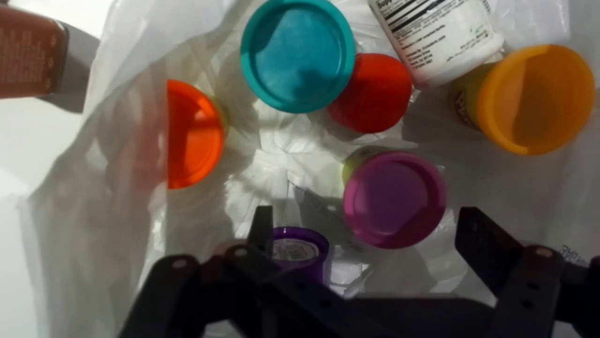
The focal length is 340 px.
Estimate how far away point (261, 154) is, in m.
0.21
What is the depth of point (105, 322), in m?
0.14
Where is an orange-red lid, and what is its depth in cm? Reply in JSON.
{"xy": [197, 130], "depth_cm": 15.9}
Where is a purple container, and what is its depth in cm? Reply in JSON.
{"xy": [394, 193], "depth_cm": 17.7}
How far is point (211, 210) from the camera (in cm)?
22.1
